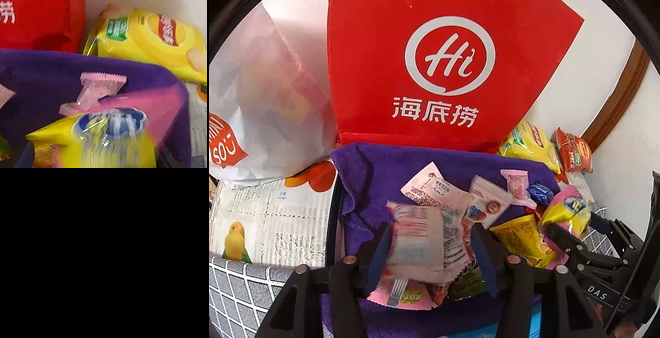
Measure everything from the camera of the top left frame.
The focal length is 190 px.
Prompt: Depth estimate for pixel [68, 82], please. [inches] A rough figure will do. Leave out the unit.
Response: 9

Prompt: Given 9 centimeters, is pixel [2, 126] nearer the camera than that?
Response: no

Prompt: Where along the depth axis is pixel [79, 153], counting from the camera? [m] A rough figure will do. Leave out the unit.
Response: 0.10

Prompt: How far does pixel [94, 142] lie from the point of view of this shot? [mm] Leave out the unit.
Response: 99

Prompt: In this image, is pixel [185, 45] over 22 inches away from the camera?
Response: no

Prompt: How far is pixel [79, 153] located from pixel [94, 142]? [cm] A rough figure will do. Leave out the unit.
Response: 1

